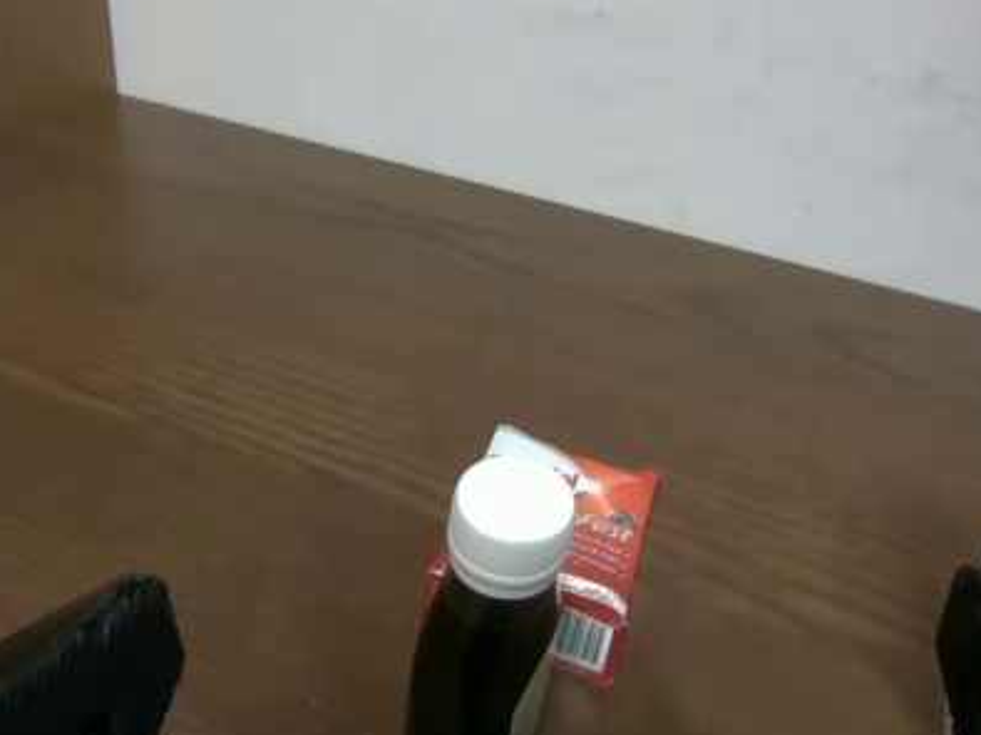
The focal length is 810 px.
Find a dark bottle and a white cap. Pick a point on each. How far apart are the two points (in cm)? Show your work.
Dark bottle: pixel (480, 656), depth ≈ 19.6 cm
White cap: pixel (510, 532), depth ≈ 18.5 cm
Difference in the image plane ≈ 3.4 cm
Depth difference = 19.6 − 18.5 = 1.1 cm
Straight-line distance = √(difference in the image plane² + depth difference²) = √(3.4² + 1.1²) = 3.6 cm
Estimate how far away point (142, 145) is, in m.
0.624
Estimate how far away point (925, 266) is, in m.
0.583
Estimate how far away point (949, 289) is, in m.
0.585
